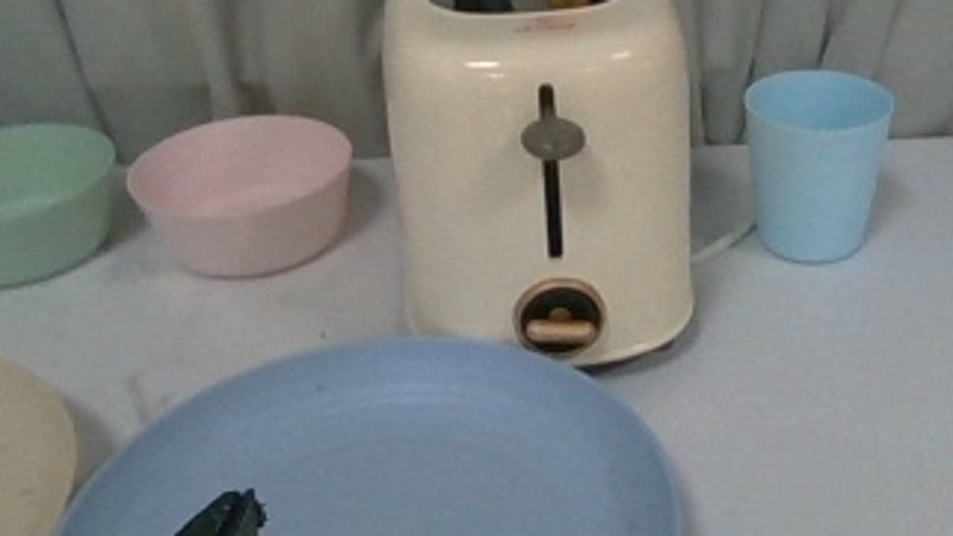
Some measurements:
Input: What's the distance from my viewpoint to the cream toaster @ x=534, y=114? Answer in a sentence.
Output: Relative to the camera, the cream toaster @ x=534, y=114 sits at a depth of 47.1cm.
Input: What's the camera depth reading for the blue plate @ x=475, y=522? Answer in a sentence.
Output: Along the camera's viewing axis, the blue plate @ x=475, y=522 is 46.5cm out.
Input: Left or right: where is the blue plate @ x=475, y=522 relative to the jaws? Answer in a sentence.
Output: With respect to the fingers, the blue plate @ x=475, y=522 is located on the left.
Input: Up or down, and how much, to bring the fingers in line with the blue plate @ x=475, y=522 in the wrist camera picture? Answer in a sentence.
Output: According to the wrist camera, the blue plate @ x=475, y=522 sits relative to the claw's center line at 26.2cm down.
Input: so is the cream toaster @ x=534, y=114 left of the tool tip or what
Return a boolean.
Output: True
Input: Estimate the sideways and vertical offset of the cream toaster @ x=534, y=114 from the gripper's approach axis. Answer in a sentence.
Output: In the end effector's frame, pointing the fingers straight at the cream toaster @ x=534, y=114 calls for a shift of 3.5cm left and 12.5cm down.
